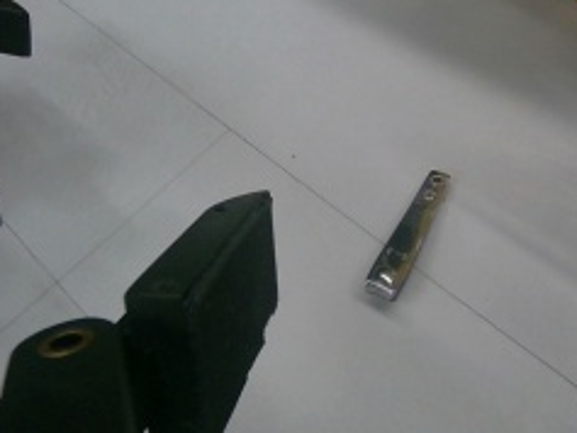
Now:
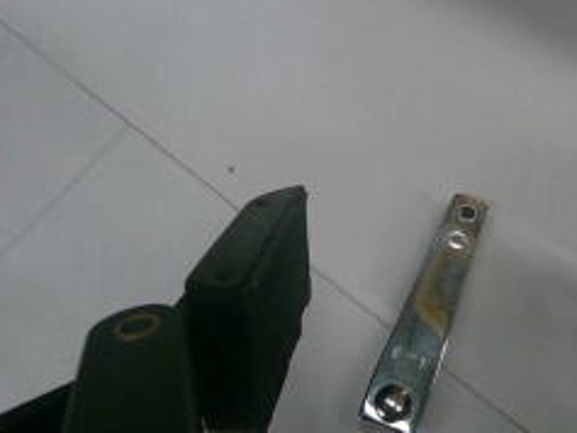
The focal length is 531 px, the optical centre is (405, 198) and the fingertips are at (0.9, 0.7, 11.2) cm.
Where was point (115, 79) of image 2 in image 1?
[221, 102]
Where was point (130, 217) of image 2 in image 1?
[229, 182]
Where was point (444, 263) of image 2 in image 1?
[421, 207]
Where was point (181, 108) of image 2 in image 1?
[263, 120]
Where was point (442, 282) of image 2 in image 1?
[419, 217]
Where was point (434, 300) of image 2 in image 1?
[413, 225]
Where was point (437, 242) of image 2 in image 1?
[417, 198]
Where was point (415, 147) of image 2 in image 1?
[407, 144]
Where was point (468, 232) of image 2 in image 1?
[436, 190]
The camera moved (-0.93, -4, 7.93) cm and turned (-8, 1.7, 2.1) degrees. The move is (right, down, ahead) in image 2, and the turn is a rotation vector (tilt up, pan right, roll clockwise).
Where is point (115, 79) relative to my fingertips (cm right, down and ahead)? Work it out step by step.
Match in image 1: (221, 102)
Lens distortion: small
Without the rotation = (221, 102) rotated by (8, -1.7, -2.1) degrees = (191, 29)
Disparity in x = 191 - 115 = 76 px
Pixels from centre = 191 - 405 = -214 px
Depth = (focal length × move right - pixels from centre × move ahead) / disparity = (531 × (-0.93) - (-214) × 7.93) / 76 = (-493.83 - (-1697.02)) / 76 = 1203.19 / 76 = 15.8 cm
Right of the camera = (x - centre x) × depth / focal length = (115 - 405) × 15.8 / 531 = -8.6 cm
Down from the camera = (y - centre y) × depth / focal length = (79 - 198) × 15.8 / 531 = -3.5 cm
From the fingertips = (right, down, depth) - fingertips = (-8.6, -3.5, 15.8) - (0.9, 0.7, 11.2) = (-9.5, -4.2, 4.6) cm
If I closed now, would that point be between the fingertips? no
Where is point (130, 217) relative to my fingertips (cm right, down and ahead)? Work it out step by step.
Match in image 1: (229, 182)
Lens distortion: small
Without the rotation = (229, 182) rotated by (8, -1.7, -2.1) degrees = (207, 113)
Disparity in y = 113 - 217 = -104 px
Pixels from centre = 113 - 198 = -85 px
Depth = (focal length × move down - pixels from centre × move ahead) / disparity = (531 × (-4) - (-85) × 7.93) / (-104) = (-2124 - (-674.05)) / (-104) = -1449.95 / (-104) = 13.9 cm
Right of the camera = (x - centre x) × depth / focal length = (130 - 405) × 13.9 / 531 = -7.2 cm
Down from the camera = (y - centre y) × depth / focal length = (217 - 198) × 13.9 / 531 = 0.5 cm
From the fingertips = (right, down, depth) - fingertips = (-7.2, 0.5, 13.9) - (0.9, 0.7, 11.2) = (-8.1, -0.2, 2.7) cm
If I closed now, would that point be between the fingertips? no
